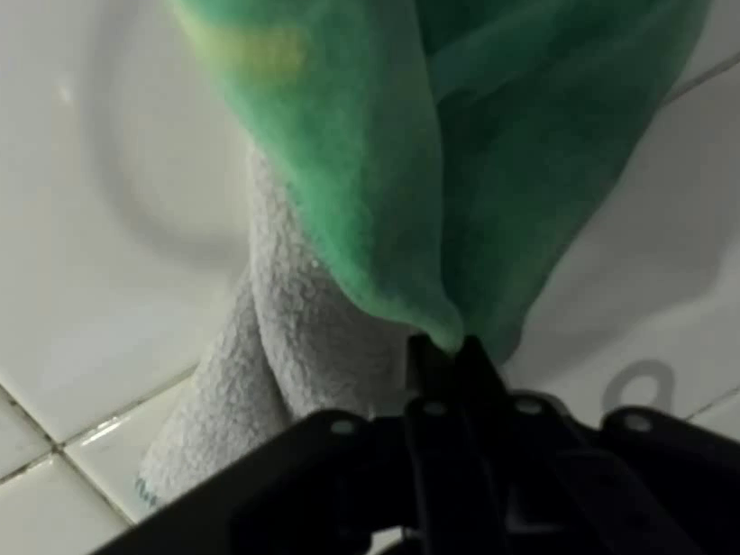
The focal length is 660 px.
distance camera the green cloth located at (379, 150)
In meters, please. Approximately 0.129 m.
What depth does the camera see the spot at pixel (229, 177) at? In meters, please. Approximately 0.149 m.
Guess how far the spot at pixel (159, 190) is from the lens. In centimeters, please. Approximately 14.6 cm.
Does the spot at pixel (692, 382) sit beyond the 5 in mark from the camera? Yep.
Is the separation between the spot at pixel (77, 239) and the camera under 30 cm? Yep.
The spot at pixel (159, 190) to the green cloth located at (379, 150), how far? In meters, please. Approximately 0.052 m.
